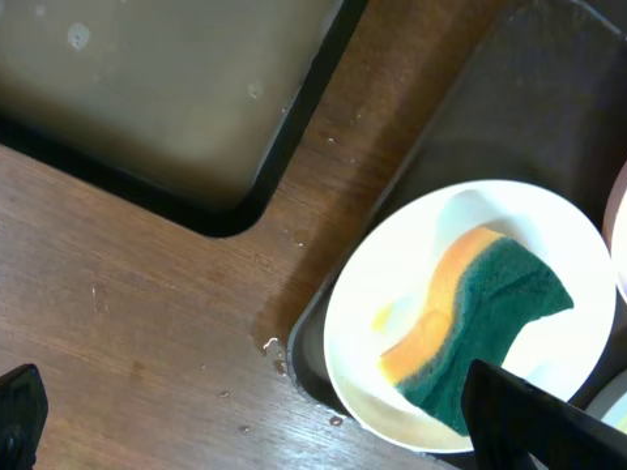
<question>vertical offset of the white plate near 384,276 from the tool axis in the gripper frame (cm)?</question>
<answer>Move 7.1 cm down.</answer>
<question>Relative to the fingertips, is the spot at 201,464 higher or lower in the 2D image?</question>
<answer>In the 2D image, the spot at 201,464 appears lower than the fingertips.</answer>
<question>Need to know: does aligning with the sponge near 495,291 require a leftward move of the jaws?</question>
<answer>No.</answer>
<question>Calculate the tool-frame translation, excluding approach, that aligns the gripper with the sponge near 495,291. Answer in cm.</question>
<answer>The gripper should go 13.9 cm right and 6.4 cm down.</answer>
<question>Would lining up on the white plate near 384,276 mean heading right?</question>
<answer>Yes.</answer>
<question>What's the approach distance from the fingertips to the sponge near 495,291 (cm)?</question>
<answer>Something like 13.5 cm.</answer>
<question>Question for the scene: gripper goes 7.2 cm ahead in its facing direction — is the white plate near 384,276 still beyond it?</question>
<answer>Yes.</answer>
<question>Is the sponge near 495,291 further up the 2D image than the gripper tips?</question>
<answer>Yes.</answer>
